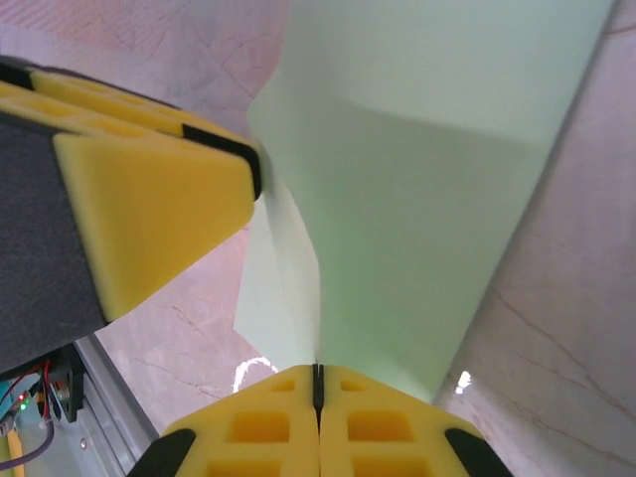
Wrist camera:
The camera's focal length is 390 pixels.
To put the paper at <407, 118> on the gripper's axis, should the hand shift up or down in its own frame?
Up.
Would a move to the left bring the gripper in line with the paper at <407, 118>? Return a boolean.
false
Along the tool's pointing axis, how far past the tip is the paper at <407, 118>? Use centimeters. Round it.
4 centimeters forward.
